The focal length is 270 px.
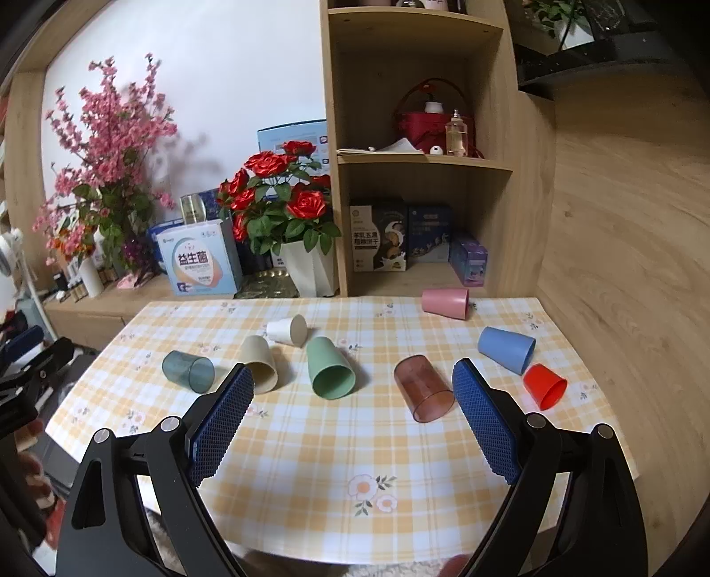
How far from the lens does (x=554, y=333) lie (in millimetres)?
524

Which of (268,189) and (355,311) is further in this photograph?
(355,311)

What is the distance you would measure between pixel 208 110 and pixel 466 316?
1.156 m

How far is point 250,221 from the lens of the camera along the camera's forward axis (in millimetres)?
570

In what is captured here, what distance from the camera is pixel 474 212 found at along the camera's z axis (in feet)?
2.688

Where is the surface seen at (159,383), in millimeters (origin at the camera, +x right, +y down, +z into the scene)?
(-408, 189, 457)

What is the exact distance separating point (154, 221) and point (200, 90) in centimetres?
64.2

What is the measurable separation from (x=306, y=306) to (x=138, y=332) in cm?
51.7

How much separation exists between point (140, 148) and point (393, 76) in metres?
1.062

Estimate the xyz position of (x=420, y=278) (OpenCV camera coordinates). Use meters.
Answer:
(0.221, -0.051, 0.852)

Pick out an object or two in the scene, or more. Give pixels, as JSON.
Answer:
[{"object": "green cup", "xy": [332, 367]}, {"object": "wooden wall", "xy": [621, 266]}]

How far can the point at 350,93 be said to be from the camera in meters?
0.731

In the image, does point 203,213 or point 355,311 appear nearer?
point 355,311

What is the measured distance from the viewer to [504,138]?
522 millimetres

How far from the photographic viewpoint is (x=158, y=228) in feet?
3.112

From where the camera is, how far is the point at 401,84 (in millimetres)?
696

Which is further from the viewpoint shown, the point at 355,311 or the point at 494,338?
the point at 355,311

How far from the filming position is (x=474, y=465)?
301mm
